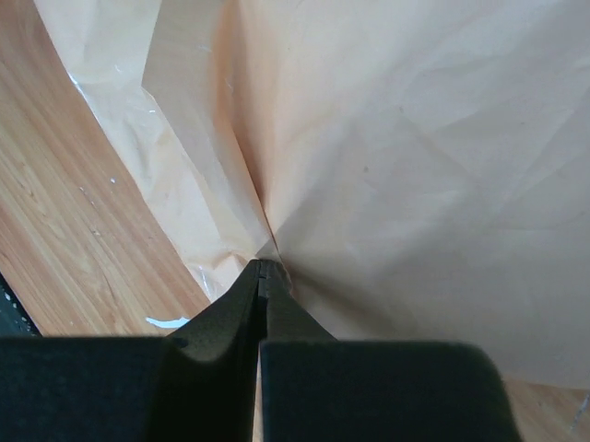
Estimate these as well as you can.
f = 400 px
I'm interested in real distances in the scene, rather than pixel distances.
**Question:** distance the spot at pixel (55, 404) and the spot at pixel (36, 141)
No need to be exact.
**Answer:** ~23cm

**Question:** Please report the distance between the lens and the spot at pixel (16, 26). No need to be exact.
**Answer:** ~20cm

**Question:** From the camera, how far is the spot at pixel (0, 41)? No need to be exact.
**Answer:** ~21cm

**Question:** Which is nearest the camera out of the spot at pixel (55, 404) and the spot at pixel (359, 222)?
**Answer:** the spot at pixel (55, 404)

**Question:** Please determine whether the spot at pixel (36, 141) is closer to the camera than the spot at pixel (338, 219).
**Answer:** no

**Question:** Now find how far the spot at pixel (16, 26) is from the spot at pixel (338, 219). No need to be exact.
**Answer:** ~20cm

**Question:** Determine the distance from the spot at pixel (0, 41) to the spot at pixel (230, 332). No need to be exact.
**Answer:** ~23cm

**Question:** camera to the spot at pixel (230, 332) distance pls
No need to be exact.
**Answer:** ~8cm

